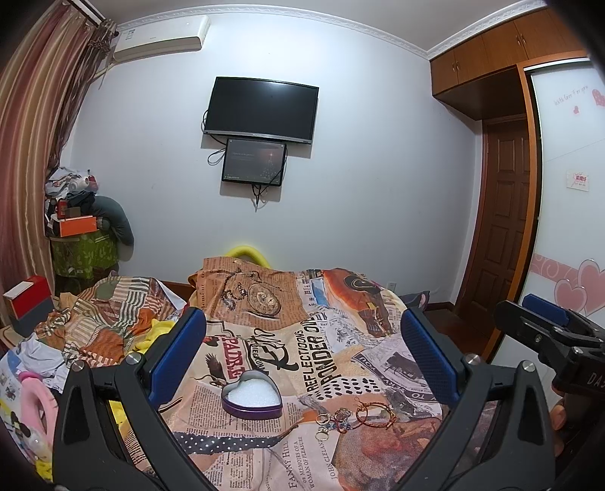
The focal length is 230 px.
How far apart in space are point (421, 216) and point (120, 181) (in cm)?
244.2

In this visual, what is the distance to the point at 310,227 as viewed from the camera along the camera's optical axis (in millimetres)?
1645

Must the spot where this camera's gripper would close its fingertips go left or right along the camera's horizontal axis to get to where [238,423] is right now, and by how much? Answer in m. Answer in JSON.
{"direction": "left", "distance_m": 0.101}

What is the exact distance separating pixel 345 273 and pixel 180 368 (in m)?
0.98

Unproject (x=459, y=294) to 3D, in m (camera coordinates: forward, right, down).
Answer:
(1.949, 1.592, 0.518)

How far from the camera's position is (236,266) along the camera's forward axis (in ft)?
2.74

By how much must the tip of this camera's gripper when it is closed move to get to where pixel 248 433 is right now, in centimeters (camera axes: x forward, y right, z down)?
(12.4, -8.2, 25.0)

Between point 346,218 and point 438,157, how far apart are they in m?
1.04

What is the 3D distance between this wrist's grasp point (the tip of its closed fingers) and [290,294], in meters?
0.78

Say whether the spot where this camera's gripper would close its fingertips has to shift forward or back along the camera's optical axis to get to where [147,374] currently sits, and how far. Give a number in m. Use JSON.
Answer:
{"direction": "back", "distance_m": 0.072}

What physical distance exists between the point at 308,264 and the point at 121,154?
169.2cm

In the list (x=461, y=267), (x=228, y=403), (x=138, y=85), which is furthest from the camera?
(x=461, y=267)

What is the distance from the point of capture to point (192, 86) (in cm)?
125.8

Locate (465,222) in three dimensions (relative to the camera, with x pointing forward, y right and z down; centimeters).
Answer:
(189.9, 160.8, -21.0)

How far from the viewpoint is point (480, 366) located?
57mm

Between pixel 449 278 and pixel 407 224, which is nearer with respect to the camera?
pixel 407 224

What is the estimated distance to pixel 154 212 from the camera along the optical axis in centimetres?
141.3

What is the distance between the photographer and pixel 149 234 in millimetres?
1438

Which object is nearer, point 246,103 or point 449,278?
point 246,103

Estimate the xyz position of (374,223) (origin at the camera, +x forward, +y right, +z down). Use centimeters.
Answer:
(172.5, 54.9, -15.4)

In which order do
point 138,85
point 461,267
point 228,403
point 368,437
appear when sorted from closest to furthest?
point 368,437, point 228,403, point 138,85, point 461,267

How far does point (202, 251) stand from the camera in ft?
5.07

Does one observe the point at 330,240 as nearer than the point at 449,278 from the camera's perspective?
Yes

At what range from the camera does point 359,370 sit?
0.39 m

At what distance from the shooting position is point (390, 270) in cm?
184.7

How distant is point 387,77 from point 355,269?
163.7 cm

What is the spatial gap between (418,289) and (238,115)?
81.28 inches
